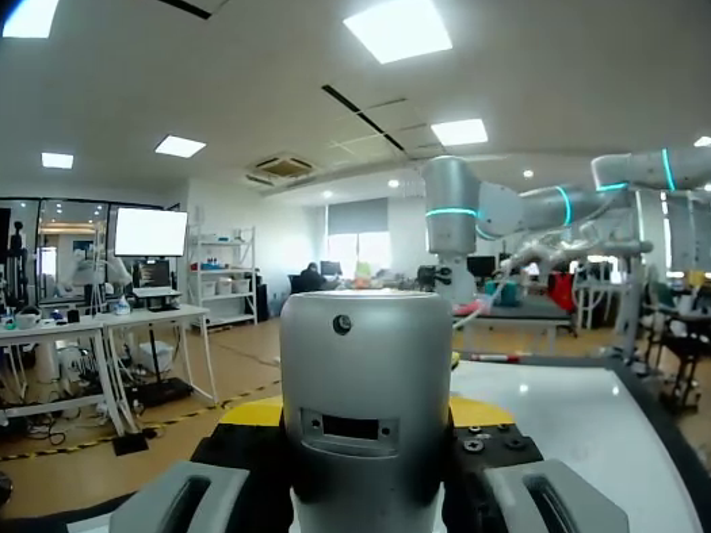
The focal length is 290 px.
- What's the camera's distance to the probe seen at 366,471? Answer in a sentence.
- Along the camera's viewing axis, the probe seen at 366,471 is 6.7 centimeters out.
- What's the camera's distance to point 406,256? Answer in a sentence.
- Along the camera's viewing axis, point 406,256 is 518.5 centimeters out.
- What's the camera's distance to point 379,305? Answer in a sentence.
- Along the camera's viewing axis, point 379,305 is 7.5 centimeters out.
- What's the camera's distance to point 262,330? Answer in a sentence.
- Along the camera's viewing axis, point 262,330 is 436.6 centimeters out.
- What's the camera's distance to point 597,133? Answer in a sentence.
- Along the camera's viewing axis, point 597,133 is 219.5 centimeters out.
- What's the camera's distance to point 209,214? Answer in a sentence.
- Along the camera's viewing axis, point 209,214 is 454.1 centimeters out.
